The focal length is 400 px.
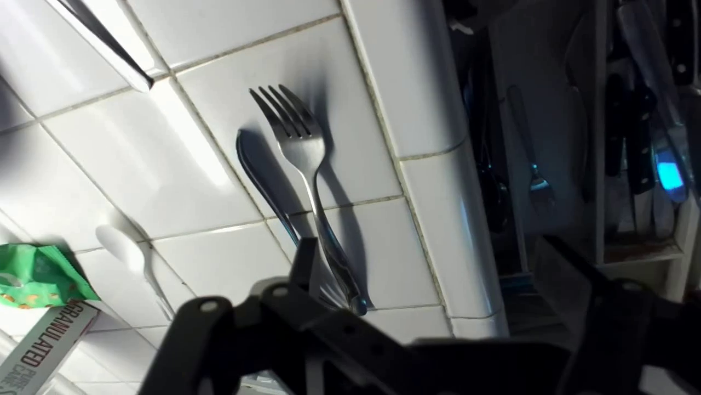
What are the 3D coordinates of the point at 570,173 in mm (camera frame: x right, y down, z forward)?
(222, -27, 410)

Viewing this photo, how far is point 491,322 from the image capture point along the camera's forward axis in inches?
12.33

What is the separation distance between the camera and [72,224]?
0.324 meters

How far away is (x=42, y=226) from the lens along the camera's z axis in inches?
13.10

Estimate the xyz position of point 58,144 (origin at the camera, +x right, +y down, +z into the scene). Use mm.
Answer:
(-198, -38, 270)

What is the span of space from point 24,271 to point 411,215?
32.4 centimetres

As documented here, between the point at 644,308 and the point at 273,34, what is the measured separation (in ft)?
0.609

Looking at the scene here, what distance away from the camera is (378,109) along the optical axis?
0.216m

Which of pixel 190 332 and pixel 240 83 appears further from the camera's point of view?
pixel 240 83

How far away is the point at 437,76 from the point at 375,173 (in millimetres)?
68

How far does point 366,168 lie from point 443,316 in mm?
148

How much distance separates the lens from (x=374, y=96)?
0.211 m

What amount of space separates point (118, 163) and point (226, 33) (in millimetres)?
132

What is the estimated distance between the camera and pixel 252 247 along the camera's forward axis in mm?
306

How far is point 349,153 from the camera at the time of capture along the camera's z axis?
23.6 centimetres

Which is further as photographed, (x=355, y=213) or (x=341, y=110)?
(x=355, y=213)

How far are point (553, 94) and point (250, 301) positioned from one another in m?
0.343

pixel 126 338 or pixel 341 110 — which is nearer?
pixel 341 110

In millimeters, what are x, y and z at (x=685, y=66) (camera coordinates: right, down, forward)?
(250, -101, 304)

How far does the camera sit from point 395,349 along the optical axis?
0.278 ft

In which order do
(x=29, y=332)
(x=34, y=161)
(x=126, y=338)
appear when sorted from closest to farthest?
(x=34, y=161), (x=29, y=332), (x=126, y=338)

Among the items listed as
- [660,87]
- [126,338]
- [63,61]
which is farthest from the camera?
[126,338]

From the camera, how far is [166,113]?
0.785 feet
